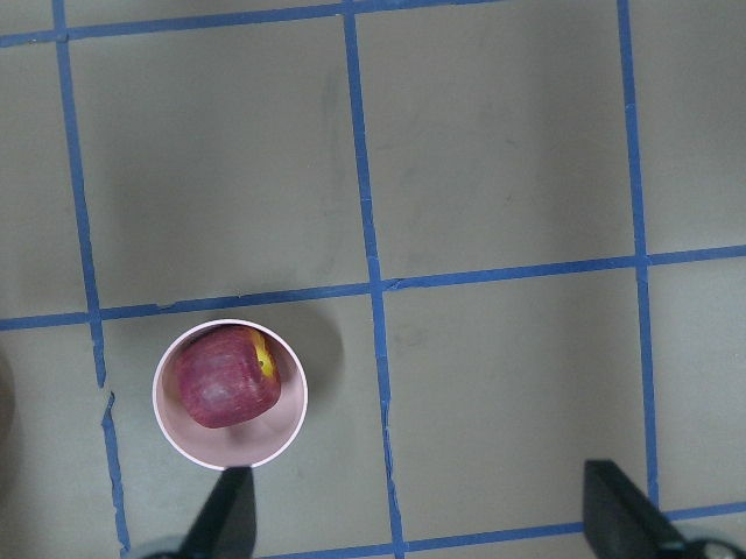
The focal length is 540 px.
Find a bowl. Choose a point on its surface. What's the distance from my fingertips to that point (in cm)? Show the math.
Where the fingertips would meet: at (415, 475), depth ~ 16.0 cm
Bowl: at (254, 441), depth ~ 45.2 cm
Forward = object depth - fingertip depth = 45.2 - 16.0 = 29.2 cm
Right of the fingertips ~ -11.2 cm
Down from the fingertips ~ 7.7 cm
Distance = sqrt(forward**2 + right**2 + down**2) = sqrt(29.2**2 + (-11.2)**2 + 7.7**2) = 32.2 cm
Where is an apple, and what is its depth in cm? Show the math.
Location: (226, 369)
Edges: (179, 388), (275, 361)
Size in the image = sqrt((275 - 179)**2 + (388 - 361)**2) = 100 px
True size ~ 7.4 cm
Depth = focal length * true size / size in the image = 540 * 7.4 / 100 = 40.0 cm
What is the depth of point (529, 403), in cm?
47.8
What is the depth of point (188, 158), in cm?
45.5
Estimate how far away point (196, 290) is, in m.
0.465
